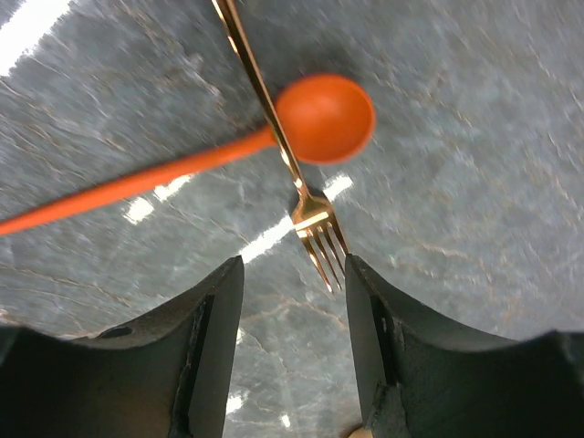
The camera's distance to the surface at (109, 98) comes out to 14 centimetres.
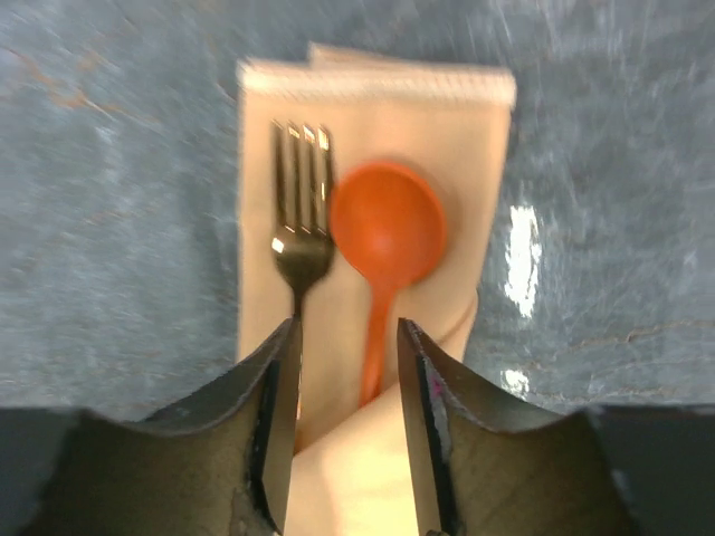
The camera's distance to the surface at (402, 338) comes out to 14 centimetres.
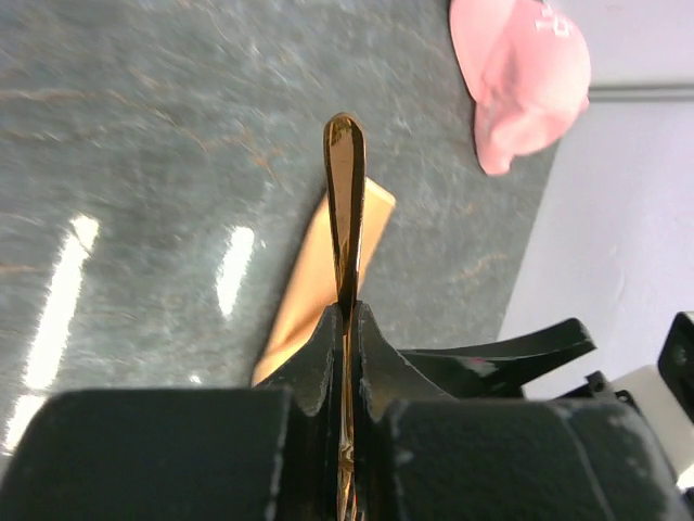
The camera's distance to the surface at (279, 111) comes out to 34 centimetres.
